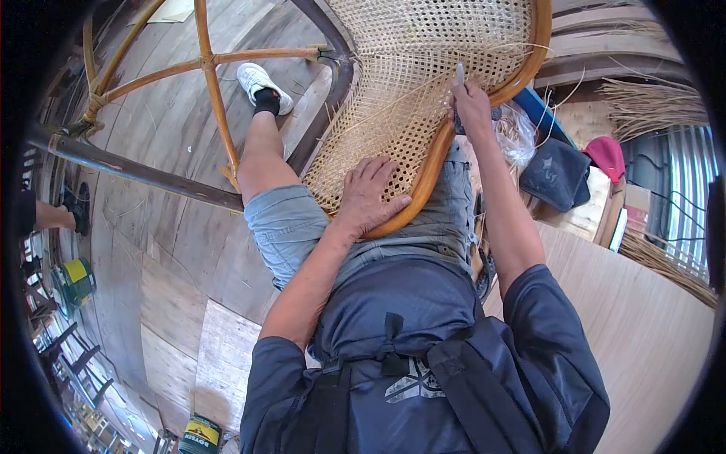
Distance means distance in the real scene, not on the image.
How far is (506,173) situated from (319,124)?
405 mm

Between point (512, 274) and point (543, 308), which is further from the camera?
point (512, 274)

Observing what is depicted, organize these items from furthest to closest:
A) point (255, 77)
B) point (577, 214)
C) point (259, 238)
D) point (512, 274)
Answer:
1. point (255, 77)
2. point (577, 214)
3. point (259, 238)
4. point (512, 274)

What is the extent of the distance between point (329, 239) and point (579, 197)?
708 mm

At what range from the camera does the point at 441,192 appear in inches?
16.38

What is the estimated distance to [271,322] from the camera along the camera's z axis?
0.310m

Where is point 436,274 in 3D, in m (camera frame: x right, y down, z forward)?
(0.092, 0.056, 0.311)

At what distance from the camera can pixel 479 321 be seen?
22.8cm

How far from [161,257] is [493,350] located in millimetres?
1099

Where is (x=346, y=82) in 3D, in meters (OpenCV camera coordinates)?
(-0.055, -0.352, 0.455)

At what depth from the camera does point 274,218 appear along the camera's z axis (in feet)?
1.281

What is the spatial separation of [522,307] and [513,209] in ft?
0.451

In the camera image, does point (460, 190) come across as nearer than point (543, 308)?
No

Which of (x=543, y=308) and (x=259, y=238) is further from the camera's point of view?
(x=259, y=238)

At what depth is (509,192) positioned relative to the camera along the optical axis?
289 millimetres

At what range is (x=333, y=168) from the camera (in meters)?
0.470

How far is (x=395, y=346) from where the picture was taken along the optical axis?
24.2cm

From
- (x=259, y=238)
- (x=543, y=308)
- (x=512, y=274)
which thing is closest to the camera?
(x=543, y=308)

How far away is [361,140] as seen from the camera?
17.69 inches

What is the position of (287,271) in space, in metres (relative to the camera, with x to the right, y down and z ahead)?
(-0.147, 0.065, 0.393)

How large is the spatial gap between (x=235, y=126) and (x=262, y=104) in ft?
0.531

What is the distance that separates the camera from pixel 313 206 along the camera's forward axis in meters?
0.430

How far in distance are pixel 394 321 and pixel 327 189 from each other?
0.313 meters
